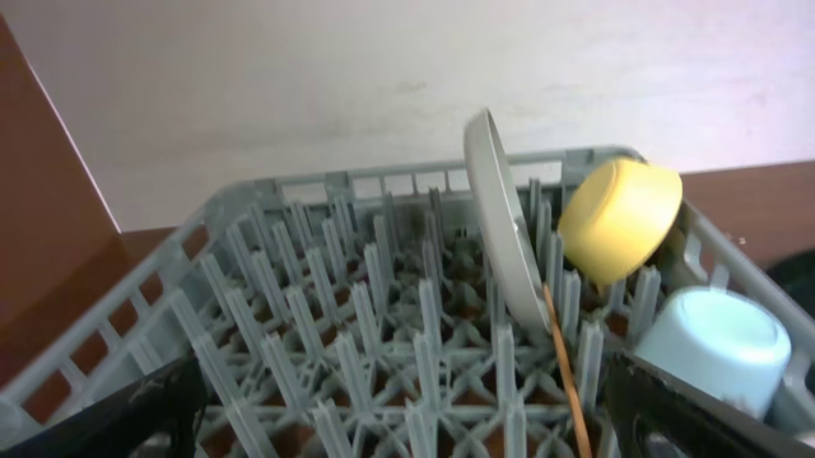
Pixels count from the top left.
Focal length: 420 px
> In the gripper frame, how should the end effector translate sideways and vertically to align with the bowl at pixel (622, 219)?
right 169 mm and down 65 mm
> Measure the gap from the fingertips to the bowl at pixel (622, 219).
291 mm
